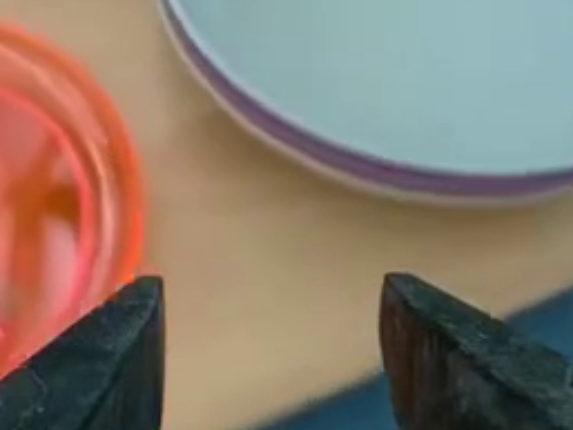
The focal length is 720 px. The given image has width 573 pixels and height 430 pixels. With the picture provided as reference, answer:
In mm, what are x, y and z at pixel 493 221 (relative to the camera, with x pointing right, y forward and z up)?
(73, 265, -2)

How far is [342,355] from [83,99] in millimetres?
122

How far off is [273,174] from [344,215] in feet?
0.094

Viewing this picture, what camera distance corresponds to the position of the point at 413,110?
9.69 inches

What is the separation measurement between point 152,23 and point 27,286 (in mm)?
115

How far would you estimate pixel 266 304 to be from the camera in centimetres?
23.8

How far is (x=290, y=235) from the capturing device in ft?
0.818

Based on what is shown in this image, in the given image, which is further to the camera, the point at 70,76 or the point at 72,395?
the point at 70,76

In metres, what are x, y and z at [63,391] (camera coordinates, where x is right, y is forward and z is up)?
(-0.022, 0.068, -0.017)

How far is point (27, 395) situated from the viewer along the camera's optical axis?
0.067 m

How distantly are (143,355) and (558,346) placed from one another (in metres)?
0.252

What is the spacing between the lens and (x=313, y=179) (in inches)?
10.20

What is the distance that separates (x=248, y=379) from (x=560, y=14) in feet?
0.558

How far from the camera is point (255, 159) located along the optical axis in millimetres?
259

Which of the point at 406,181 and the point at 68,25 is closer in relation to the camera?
the point at 406,181

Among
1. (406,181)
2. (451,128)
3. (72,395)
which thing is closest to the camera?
(72,395)

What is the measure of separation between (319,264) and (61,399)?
183 mm

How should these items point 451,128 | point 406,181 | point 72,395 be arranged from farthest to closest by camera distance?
point 451,128 → point 406,181 → point 72,395

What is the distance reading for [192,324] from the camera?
23.1 centimetres

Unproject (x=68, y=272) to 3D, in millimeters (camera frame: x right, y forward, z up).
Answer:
(-70, 225, -19)

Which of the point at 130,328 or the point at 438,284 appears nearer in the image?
the point at 130,328

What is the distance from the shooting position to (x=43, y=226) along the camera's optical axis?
0.230 meters

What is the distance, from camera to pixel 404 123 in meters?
0.243
